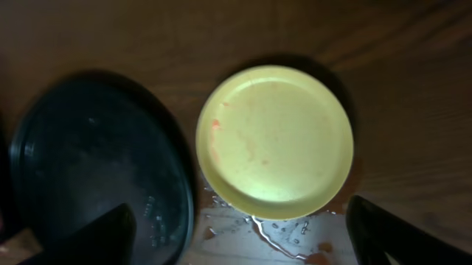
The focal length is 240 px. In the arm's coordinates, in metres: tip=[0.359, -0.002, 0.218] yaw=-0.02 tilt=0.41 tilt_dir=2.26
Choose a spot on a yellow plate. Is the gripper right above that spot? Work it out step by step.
Yellow plate: at (274, 132)
Going straight down, the gripper lands at: (282, 138)
Offset right in the picture ≈ -0.010 m
Offset up in the picture ≈ 0.007 m
Picture right, in the arm's axes = (cos(yaw), sin(yaw)) = (cos(-0.02), sin(-0.02)) = (1.000, -0.020)
Picture up, in the arm's axes = (-sin(yaw), cos(yaw)) = (0.020, 1.000)
Move = offset right · picture right + offset up · picture up = -0.010 · (1.000, -0.020) + 0.007 · (0.020, 1.000) = (-0.010, 0.007) m
Goal = tip + move = (0.359, -0.002) + (-0.010, 0.007) = (0.349, 0.005) m
Distance to move = √((-0.010)² + 0.007²) = 0.012 m
Lined up (within 0.02 m)? 0.012 < 0.02, so yes
